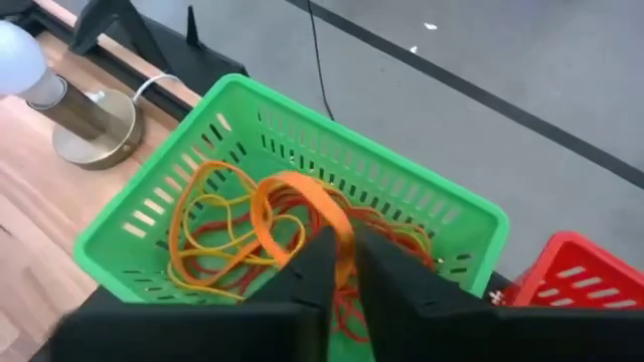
Input: Swinging the camera right or left would put the red basket seen at (578,277) farther from the centre of view. Which is it?
Output: left
Input: Suppose the right side of the image were blacked out. Would the part of the red basket seen at (578,277) be hidden?
Output: yes
